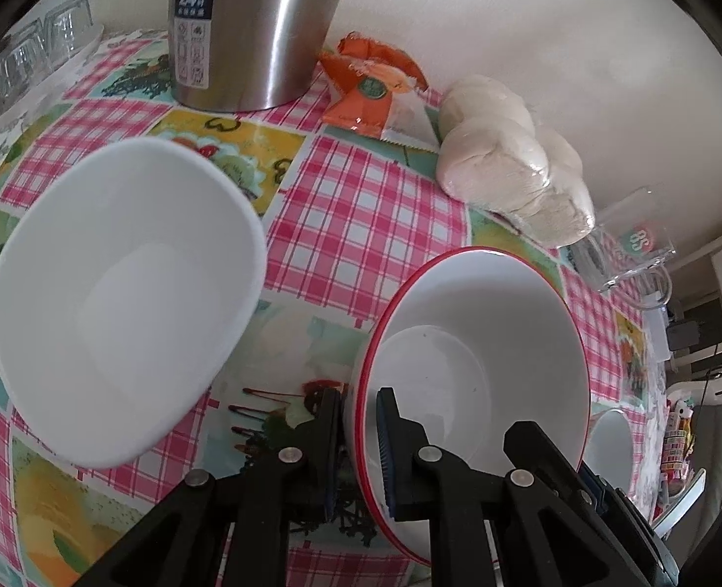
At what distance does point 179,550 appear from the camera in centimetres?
3.6

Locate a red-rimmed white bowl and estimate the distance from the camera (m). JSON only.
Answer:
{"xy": [484, 346], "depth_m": 0.144}

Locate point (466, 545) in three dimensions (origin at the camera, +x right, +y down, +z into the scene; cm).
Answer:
(2.2, 5.0, 4.2)

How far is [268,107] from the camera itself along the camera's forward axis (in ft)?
0.633

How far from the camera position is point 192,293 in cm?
13.3

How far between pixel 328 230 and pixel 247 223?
0.275ft

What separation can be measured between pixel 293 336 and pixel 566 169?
23.3 centimetres

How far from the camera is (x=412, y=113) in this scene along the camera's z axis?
0.626 feet

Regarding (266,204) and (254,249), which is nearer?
(254,249)

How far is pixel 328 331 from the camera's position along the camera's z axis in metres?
0.150

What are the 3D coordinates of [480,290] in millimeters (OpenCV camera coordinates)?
(51, -2, 122)

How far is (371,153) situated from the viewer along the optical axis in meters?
0.205

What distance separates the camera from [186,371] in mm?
120

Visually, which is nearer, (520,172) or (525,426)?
(525,426)

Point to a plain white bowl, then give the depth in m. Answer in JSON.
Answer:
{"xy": [125, 296], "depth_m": 0.119}

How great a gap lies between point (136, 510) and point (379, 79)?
0.980 ft

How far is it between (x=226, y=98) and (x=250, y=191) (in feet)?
0.292

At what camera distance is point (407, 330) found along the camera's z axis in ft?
0.470

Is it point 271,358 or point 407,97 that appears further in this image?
point 407,97
